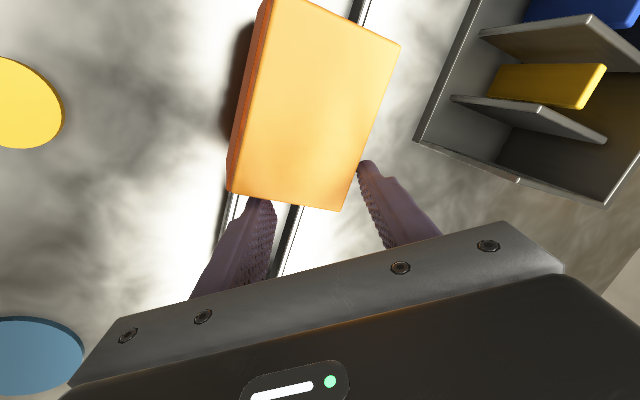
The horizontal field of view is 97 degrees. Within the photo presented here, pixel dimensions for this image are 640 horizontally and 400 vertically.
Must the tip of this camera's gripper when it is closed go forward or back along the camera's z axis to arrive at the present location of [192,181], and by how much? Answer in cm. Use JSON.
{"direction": "forward", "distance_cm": 3.4}

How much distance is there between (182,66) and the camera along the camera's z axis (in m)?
0.188

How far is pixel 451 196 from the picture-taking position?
30.5 cm

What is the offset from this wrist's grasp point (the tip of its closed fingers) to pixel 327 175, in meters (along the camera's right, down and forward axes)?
(0.008, -0.009, -0.026)

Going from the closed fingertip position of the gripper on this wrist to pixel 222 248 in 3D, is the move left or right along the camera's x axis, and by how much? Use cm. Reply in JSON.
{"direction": "left", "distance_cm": 3.9}

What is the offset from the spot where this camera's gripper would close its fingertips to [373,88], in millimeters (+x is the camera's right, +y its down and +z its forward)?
(31, -53, -39)

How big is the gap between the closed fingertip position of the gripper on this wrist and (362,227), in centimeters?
11.6

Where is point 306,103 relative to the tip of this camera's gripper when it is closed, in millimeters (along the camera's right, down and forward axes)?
(-3, -43, -45)

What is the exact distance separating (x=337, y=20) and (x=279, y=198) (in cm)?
9.1

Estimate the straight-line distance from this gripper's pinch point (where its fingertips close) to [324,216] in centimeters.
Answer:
8.6

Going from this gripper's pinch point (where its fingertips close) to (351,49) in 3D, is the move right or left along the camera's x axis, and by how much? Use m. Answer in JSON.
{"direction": "right", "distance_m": 0.018}

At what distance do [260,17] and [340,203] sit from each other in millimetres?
107

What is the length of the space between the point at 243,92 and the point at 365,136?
0.073 m

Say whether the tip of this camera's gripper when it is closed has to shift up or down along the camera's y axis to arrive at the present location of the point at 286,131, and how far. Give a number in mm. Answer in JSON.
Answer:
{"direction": "up", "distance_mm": 29}

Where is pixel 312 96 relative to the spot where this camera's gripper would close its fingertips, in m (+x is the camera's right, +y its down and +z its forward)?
(0.000, -0.046, -0.046)

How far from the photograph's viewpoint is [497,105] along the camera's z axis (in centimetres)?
19.7

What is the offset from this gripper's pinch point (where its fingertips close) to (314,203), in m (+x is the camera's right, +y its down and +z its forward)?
(0.000, 0.007, -0.021)

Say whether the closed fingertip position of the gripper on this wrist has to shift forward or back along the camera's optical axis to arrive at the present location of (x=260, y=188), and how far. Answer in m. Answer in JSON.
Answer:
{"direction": "back", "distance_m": 0.034}

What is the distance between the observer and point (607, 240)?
0.437 meters

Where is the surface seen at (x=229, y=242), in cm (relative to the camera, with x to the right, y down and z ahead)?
(-4.0, 1.9, 12.6)
